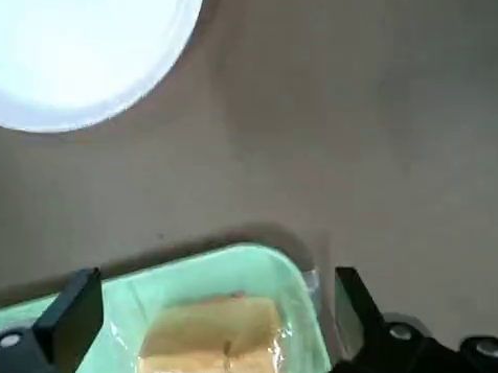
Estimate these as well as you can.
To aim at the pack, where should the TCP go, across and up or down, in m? Left by 0.009 metres, then down by 0.064 metres.
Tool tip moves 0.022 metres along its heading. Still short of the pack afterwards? Yes.
